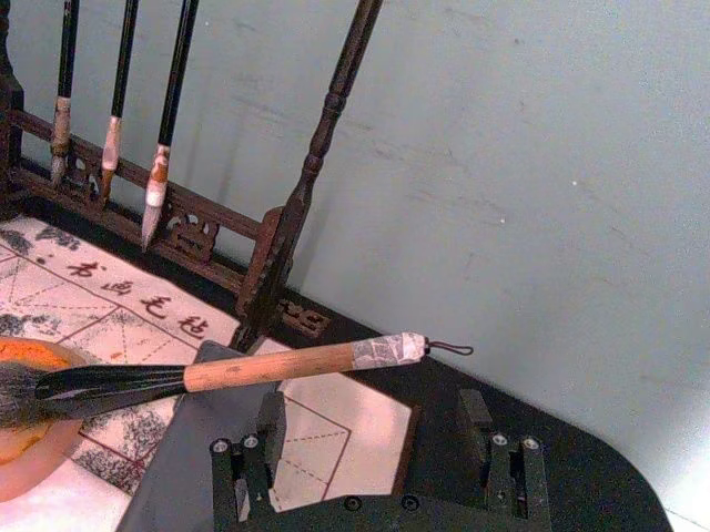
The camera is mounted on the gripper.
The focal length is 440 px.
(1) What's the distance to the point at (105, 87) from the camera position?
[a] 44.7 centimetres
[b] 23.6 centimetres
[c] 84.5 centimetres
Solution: a
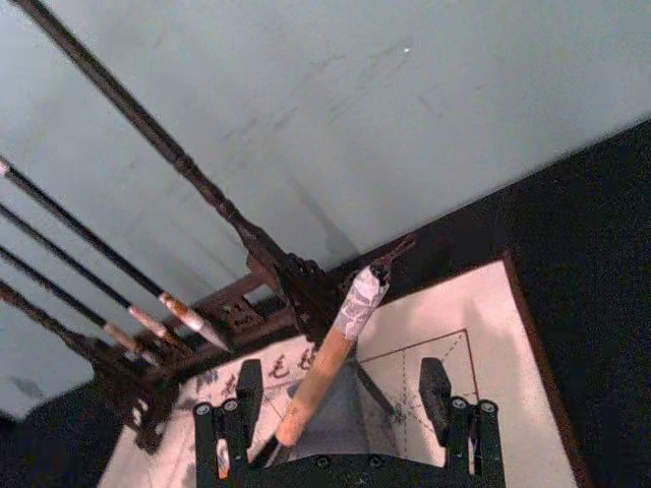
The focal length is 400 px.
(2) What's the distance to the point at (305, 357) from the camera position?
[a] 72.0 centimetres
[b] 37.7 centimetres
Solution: b
